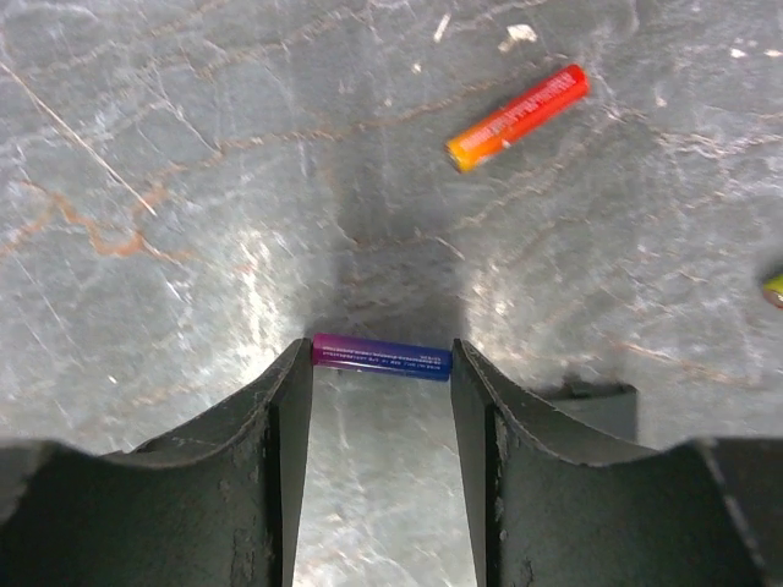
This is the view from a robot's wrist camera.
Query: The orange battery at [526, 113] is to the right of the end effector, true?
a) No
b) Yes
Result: b)
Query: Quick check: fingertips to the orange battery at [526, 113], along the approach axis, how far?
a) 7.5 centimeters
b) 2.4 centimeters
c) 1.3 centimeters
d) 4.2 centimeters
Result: d)
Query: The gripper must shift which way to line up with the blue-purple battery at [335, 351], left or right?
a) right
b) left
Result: b)
